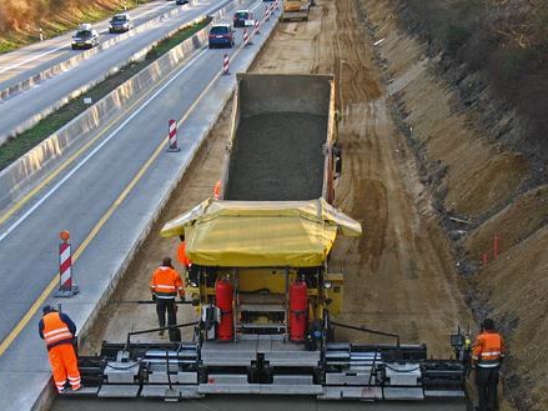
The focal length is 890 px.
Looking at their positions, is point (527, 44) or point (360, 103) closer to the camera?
point (527, 44)

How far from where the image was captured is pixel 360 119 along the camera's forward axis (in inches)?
1255

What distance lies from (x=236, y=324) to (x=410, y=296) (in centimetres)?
468

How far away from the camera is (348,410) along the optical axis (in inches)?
450

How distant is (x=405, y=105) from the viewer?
31.9 meters

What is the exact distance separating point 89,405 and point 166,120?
22181mm

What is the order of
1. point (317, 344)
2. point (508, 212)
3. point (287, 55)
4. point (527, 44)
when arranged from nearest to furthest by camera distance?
point (317, 344), point (508, 212), point (527, 44), point (287, 55)

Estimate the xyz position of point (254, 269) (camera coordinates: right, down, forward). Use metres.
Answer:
(-0.28, 0.90, 12.51)

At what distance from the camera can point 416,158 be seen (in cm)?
2548

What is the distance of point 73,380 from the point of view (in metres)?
11.9

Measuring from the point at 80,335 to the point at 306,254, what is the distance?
451cm

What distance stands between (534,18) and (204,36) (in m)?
37.2

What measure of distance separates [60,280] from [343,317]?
17.5ft

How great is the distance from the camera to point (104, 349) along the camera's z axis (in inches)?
495

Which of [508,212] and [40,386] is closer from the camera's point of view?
[40,386]

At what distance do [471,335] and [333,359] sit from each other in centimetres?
340

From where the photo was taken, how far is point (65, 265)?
16111 mm

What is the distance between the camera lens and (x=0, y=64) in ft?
174

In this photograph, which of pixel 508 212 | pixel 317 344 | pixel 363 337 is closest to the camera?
pixel 317 344

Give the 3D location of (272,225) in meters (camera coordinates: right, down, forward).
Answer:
(-0.02, 0.29, 12.72)

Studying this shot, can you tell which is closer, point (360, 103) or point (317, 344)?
point (317, 344)

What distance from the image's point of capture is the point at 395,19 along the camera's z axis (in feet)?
170

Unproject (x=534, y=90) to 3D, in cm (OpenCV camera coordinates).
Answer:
(597, -263, 2065)
